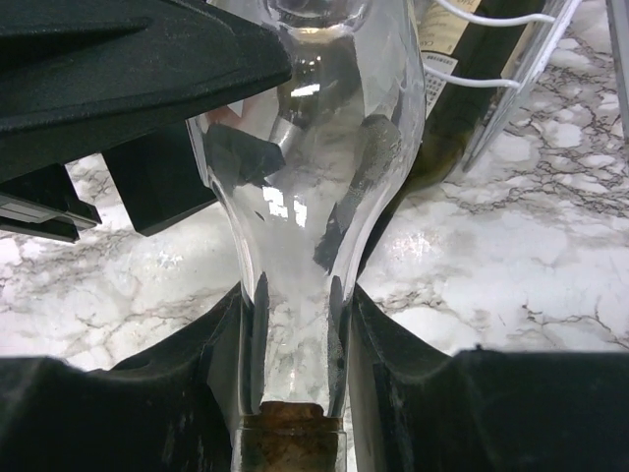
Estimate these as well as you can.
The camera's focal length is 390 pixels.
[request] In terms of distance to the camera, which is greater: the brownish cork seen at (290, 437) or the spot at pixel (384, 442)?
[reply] The brownish cork seen at (290, 437).
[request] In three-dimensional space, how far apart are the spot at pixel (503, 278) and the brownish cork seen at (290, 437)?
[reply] 0.255 metres.
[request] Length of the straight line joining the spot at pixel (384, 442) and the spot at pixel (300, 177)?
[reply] 0.074 metres.
